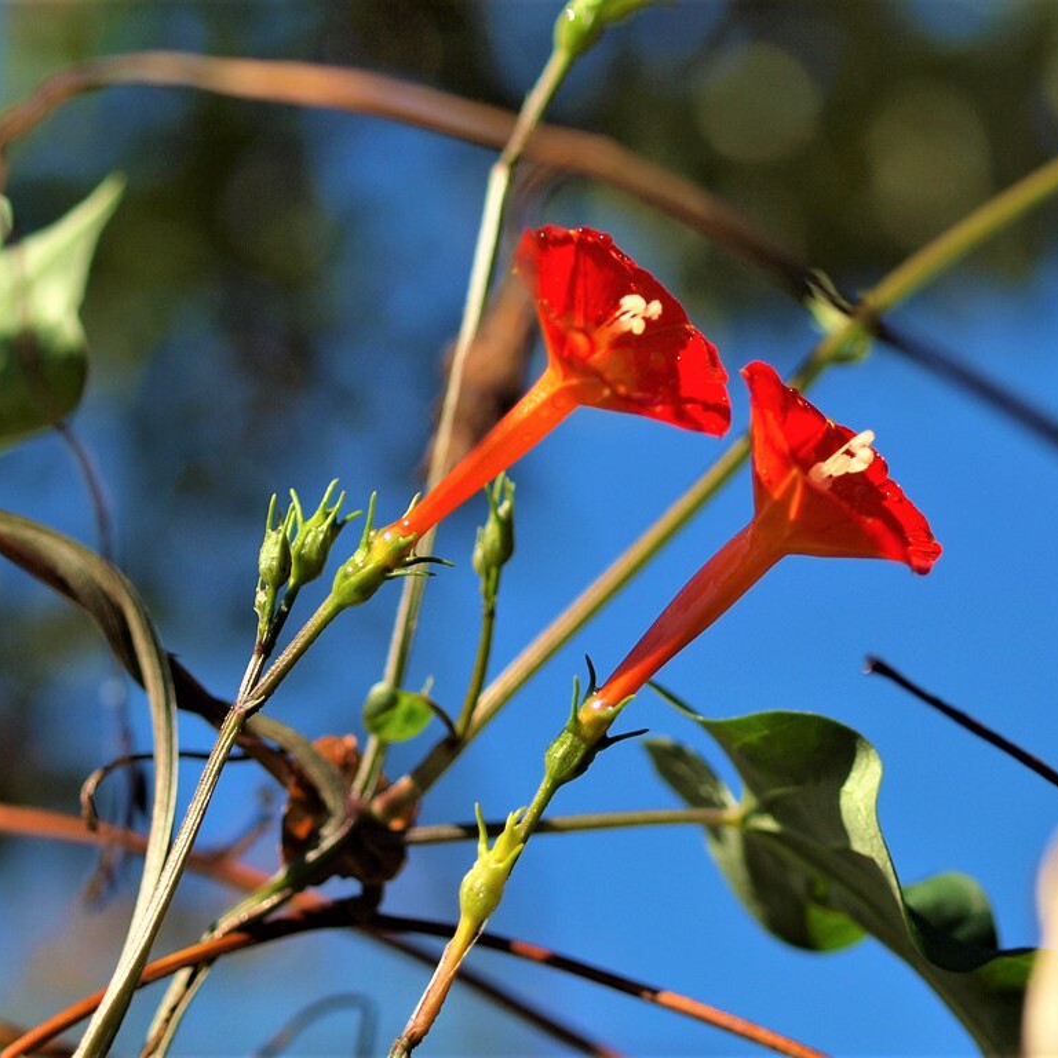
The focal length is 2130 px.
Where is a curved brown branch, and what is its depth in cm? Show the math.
Pixel: (387, 108)
Endpoints: (54, 73), (805, 266)
Size in the image = sqrt((805 - 54)**2 + (266 - 73)**2) = 775 px
Physical size ~ 7.0 cm
Depth = focal length * physical size / size in the image = 2130 * 7.0 / 775 = 19.2 cm
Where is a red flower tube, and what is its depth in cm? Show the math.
Pixel: (787, 518)
Endpoints: (582, 718), (872, 438)
Size in the image = sqrt((872 - 582)**2 + (718 - 438)**2) = 403 px
Physical size ~ 2.7 cm
Depth = focal length * physical size / size in the image = 2130 * 2.7 / 403 = 14.3 cm
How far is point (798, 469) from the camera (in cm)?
14.4
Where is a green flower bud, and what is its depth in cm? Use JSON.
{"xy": [273, 564], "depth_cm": 13.1}
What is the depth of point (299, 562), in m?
0.13
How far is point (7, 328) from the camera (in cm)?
18.8
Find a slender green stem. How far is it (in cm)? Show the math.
Pixel: (456, 367)
Endpoints: (360, 790), (558, 51)
Size in the image = sqrt((558 - 360)**2 + (790 - 51)**2) = 765 px
Physical size ~ 6.2 cm
Depth = focal length * physical size / size in the image = 2130 * 6.2 / 765 = 17.3 cm
